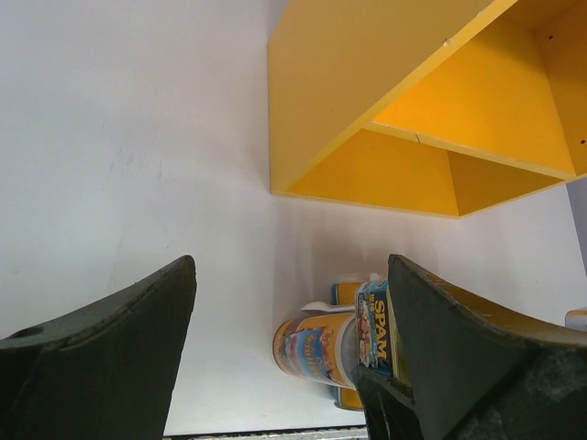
Give me the side offset to the orange-blue can @ (312, 348), measured from the fingertips. Use cm.
=> 1.7 centimetres right
Estimate the distance between the camera and the orange-blue can @ (312, 348). Use cm.
=> 32.4 centimetres
